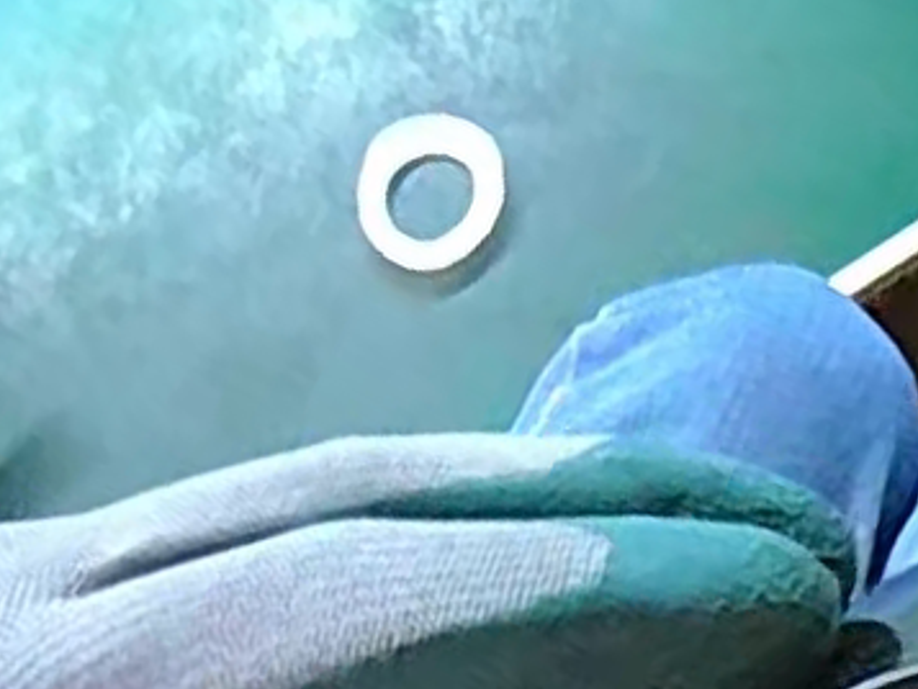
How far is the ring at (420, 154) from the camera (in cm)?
59.6
